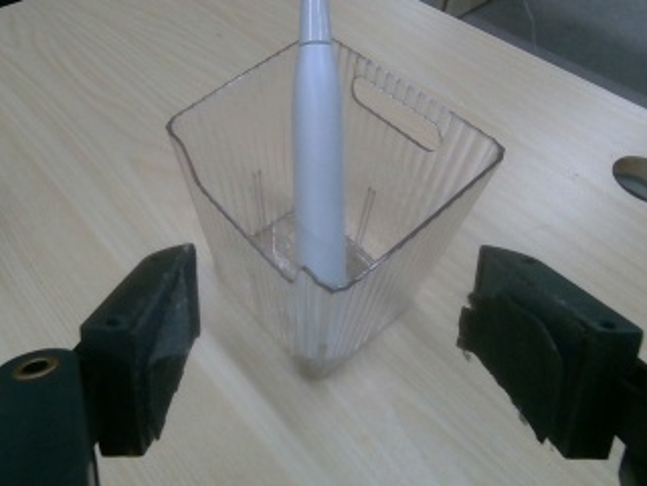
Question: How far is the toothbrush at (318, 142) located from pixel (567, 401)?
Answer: roughly 0.144 metres

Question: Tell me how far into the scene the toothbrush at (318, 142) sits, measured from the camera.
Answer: roughly 0.193 metres

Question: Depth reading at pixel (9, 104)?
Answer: roughly 0.340 metres

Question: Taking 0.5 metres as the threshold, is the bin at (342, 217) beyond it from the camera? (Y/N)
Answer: N

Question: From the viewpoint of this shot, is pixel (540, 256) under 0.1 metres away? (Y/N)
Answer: N

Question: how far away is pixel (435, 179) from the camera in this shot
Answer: roughly 0.205 metres

